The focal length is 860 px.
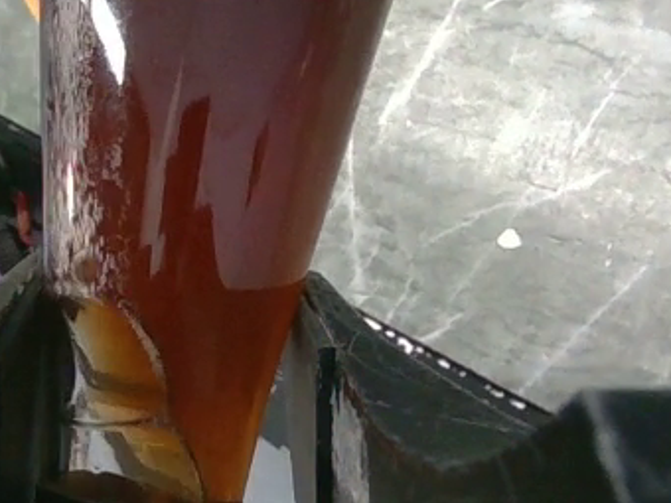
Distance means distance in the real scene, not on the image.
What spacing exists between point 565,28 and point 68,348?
276 millimetres

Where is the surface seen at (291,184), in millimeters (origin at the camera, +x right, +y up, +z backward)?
(-6, 9, -118)

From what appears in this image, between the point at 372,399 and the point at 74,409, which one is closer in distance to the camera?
the point at 372,399

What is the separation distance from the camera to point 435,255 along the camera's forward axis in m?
0.42

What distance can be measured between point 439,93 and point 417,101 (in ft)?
0.04

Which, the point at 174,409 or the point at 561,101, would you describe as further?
the point at 561,101

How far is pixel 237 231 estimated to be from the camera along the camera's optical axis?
11.8 centimetres

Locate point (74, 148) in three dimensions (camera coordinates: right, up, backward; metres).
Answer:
(-0.036, 0.014, -0.113)

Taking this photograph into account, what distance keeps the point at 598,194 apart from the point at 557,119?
0.03 metres

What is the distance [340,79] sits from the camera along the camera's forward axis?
11.5cm

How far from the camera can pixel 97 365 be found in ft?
0.41

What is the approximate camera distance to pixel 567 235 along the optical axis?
0.38 metres

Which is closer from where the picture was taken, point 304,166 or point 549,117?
point 304,166

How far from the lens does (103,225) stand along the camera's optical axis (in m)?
0.12

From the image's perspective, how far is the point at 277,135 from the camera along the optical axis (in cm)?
11.3

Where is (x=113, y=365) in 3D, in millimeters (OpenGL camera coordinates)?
(-33, -17, -125)

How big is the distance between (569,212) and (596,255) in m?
0.02

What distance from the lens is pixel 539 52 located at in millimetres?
357

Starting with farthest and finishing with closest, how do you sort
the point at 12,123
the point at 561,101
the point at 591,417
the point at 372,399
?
the point at 12,123
the point at 561,101
the point at 372,399
the point at 591,417

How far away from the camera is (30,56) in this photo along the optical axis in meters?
0.58

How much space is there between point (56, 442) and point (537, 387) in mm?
314

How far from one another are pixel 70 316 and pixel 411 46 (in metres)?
0.30

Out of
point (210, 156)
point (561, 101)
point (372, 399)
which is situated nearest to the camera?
point (372, 399)
